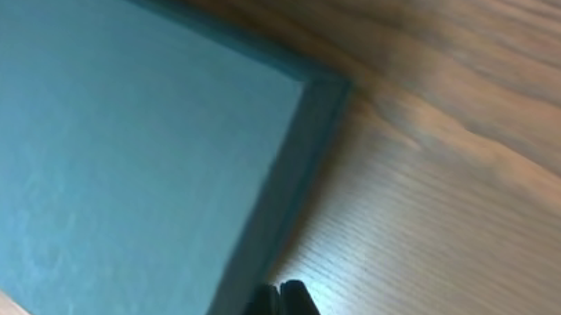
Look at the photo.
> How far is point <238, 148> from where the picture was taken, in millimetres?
About 182 mm.
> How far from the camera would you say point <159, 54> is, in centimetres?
About 19.0 cm.
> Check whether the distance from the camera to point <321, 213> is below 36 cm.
Yep.
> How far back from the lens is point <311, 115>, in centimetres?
About 19.5 cm.
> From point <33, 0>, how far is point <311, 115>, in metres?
About 0.145 m.
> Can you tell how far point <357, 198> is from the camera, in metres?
About 0.257 m.
